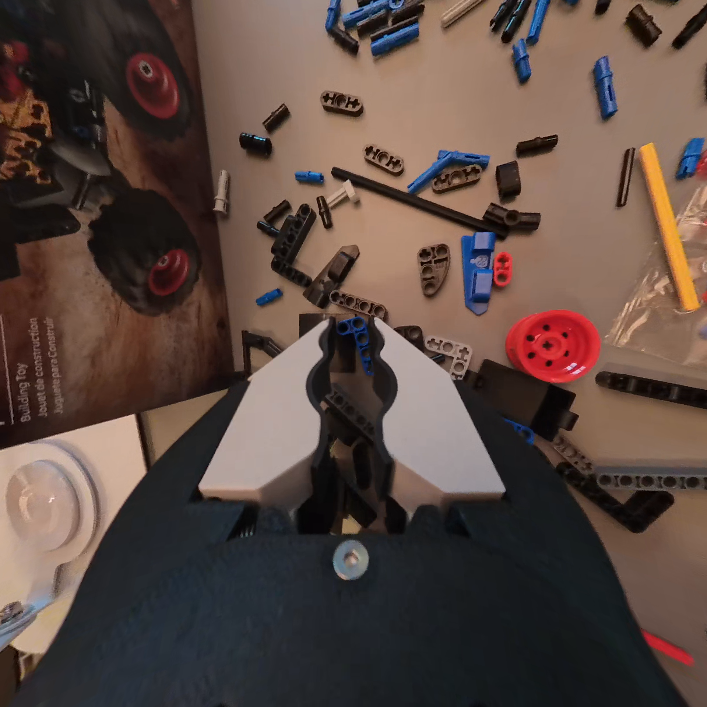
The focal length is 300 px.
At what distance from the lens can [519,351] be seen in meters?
0.127

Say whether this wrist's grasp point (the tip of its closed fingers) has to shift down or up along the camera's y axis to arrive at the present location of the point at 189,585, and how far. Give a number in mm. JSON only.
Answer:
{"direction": "down", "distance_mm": 51}

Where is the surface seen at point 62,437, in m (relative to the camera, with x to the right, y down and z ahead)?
(-0.201, 0.058, 0.204)

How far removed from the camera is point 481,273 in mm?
140

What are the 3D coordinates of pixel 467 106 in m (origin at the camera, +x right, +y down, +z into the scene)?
(0.056, -0.120, 0.144)

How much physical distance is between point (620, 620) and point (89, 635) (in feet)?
0.264

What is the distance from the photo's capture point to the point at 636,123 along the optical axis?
13.0 cm

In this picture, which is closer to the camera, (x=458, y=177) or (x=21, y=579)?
(x=458, y=177)

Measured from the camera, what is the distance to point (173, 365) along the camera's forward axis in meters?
0.135

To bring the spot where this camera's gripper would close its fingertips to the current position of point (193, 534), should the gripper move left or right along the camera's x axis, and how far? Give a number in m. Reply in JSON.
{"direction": "left", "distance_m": 0.030}

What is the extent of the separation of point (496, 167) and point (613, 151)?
1.95 inches

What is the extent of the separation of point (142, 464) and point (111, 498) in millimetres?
37

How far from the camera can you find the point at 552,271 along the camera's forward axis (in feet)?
0.461

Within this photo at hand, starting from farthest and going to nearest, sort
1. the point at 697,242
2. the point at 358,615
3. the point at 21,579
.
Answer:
the point at 21,579 > the point at 697,242 > the point at 358,615

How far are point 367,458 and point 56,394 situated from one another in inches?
5.02

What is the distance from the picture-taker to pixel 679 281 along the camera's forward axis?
12.3 centimetres

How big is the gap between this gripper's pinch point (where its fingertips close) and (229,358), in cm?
7.9

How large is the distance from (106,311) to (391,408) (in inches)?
4.25

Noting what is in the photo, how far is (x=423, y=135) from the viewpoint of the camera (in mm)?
149

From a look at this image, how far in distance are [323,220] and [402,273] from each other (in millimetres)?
50

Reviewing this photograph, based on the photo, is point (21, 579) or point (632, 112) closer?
point (632, 112)

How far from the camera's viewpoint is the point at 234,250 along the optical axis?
6.89 inches

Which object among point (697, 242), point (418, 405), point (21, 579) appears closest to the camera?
point (418, 405)

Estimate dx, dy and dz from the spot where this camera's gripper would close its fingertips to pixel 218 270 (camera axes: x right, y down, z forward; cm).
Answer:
(-7.9, -3.3, 2.1)

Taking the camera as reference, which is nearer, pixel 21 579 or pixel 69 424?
pixel 69 424

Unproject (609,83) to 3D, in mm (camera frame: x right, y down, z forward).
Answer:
(110, -115, 127)

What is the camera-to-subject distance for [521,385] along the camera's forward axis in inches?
5.61
